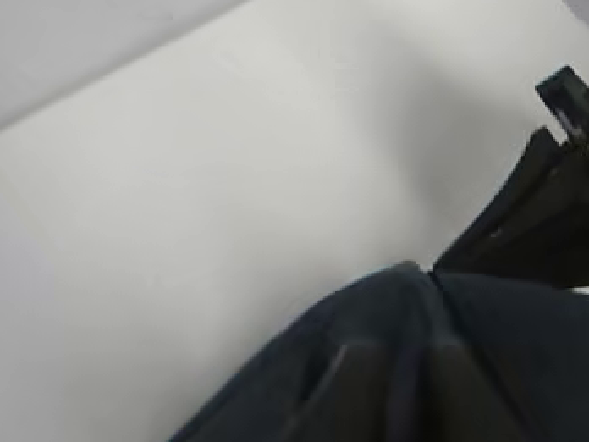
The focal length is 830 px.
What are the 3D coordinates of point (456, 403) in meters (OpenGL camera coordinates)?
(0.019, -0.021, -0.095)

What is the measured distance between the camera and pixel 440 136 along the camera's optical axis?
0.422 m

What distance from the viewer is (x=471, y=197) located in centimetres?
40.6

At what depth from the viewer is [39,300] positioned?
40.1 centimetres

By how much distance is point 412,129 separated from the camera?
1.396 ft

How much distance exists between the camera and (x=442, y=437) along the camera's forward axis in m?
0.089

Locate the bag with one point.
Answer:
(559, 414)

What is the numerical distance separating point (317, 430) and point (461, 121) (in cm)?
35.4

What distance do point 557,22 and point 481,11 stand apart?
44 mm

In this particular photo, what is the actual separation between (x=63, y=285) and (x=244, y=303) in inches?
3.31

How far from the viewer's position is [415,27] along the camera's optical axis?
0.457 m

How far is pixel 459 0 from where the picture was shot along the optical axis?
46.4cm

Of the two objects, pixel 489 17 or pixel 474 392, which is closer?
pixel 474 392

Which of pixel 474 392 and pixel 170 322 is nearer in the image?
pixel 474 392

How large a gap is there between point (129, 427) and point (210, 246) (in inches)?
3.46

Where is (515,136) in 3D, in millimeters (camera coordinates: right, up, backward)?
(114, 44, -421)

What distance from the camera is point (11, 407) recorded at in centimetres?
38.1
